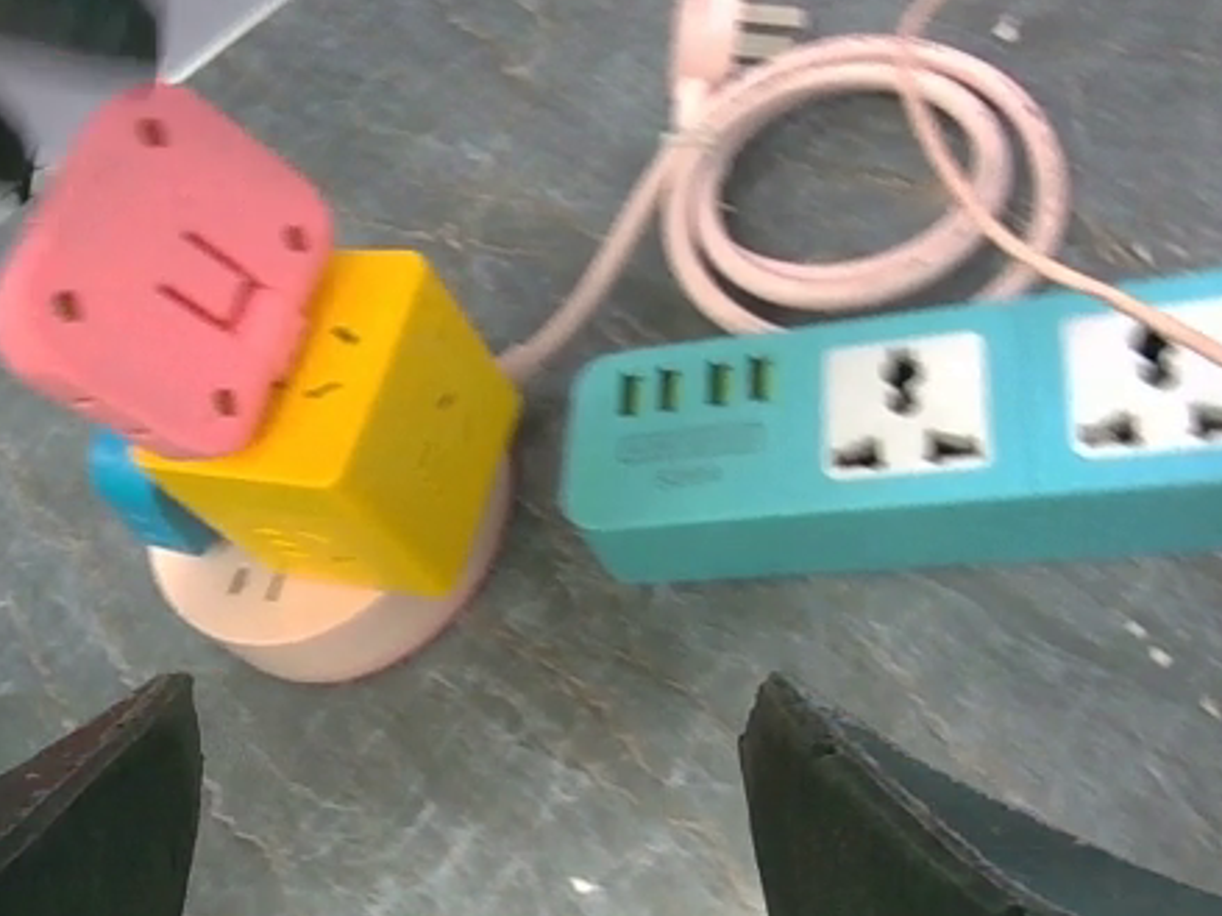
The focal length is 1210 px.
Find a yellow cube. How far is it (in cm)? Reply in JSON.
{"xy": [346, 499], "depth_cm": 24.7}
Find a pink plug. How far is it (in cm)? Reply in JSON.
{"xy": [165, 265], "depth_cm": 23.4}
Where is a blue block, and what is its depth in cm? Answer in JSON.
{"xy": [165, 527], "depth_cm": 29.8}
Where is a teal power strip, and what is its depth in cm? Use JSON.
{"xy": [1003, 432], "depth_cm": 24.9}
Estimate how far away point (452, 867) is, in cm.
29.2
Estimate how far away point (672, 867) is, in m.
0.27
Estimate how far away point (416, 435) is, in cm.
26.4
